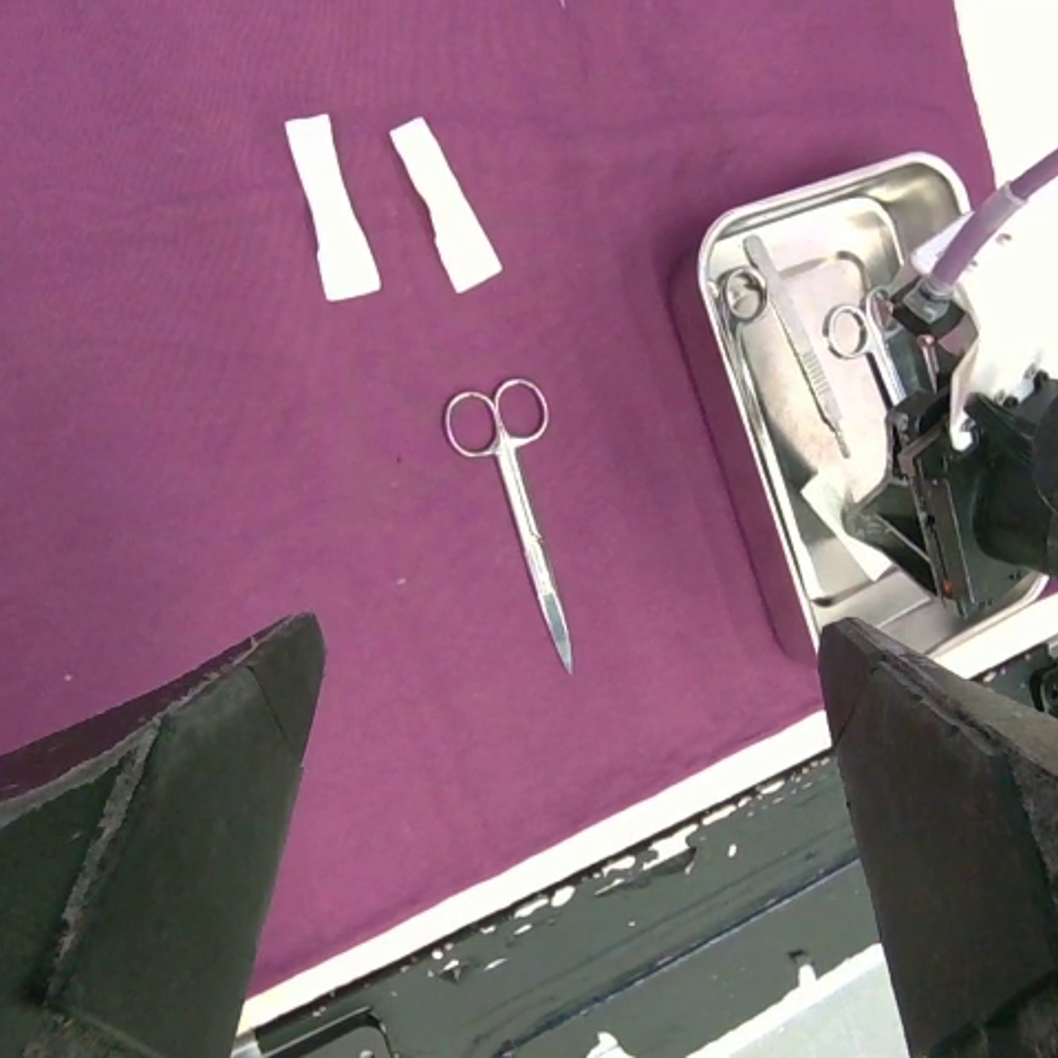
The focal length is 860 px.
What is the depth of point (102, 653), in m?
0.34
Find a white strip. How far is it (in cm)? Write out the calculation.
Location: (463, 247)
Endpoints: (403, 127), (480, 281)
Span in pixels = √((480 - 403)² + (281 - 127)²) = 172 px
Real span ≈ 7.1 cm
Depth = focal length × real span / span in pixels = 860 × 7.1 / 172 = 35.5 cm
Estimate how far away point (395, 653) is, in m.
0.38
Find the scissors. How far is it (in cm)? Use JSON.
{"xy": [503, 446], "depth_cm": 39.3}
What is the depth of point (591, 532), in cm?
41.1
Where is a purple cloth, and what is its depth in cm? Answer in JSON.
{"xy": [131, 450], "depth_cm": 33.9}
